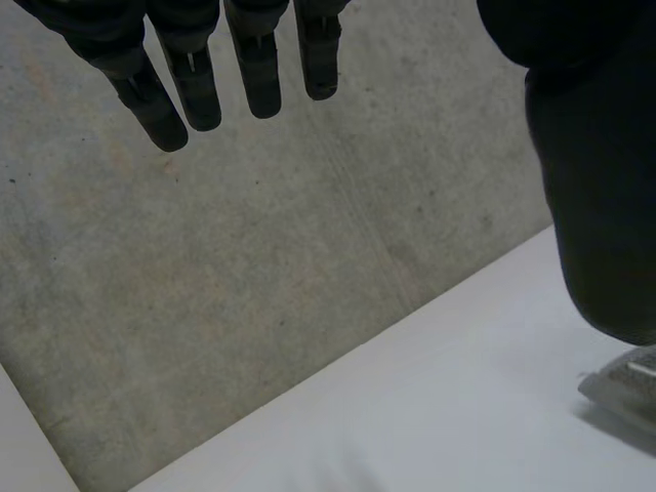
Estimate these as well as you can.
- closer: point (39, 377) or point (476, 431): Point (476, 431)
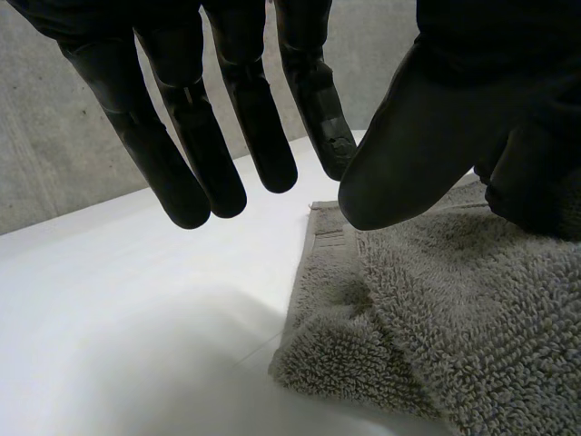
- closer: point (219, 233) or point (245, 343): Point (245, 343)
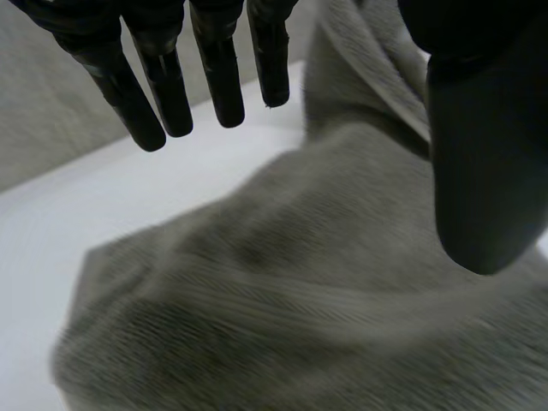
- closer: point (111, 163) or point (9, 212): Point (9, 212)
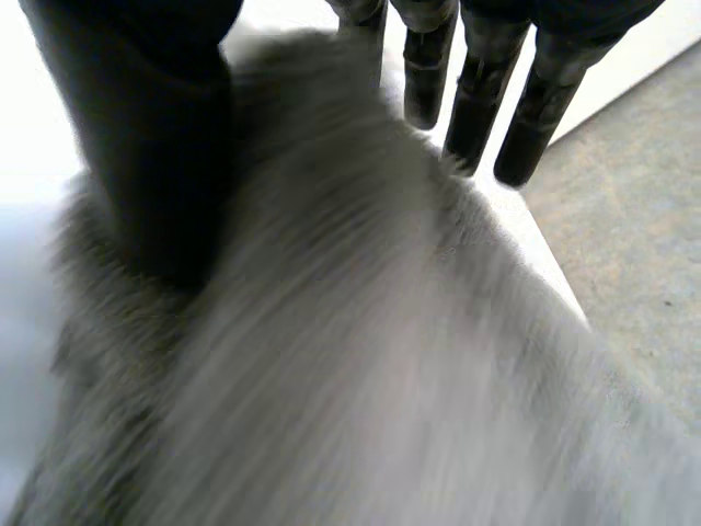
- closer: point (681, 240) or point (693, 416): Point (693, 416)
